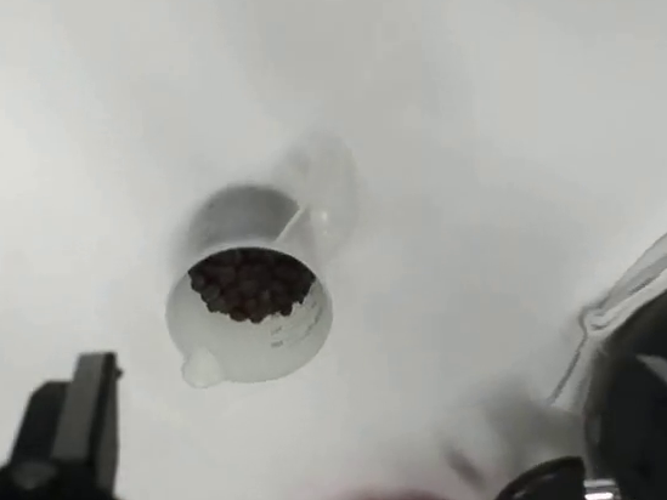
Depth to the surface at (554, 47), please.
47.6 centimetres
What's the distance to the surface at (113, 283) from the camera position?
52.4 centimetres
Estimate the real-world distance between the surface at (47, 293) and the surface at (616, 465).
42.3 centimetres
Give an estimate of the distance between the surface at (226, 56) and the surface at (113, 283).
15.4 centimetres
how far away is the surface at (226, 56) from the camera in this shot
46.6 centimetres
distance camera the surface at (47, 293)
52.6 centimetres
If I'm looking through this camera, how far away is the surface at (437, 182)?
50.6 centimetres
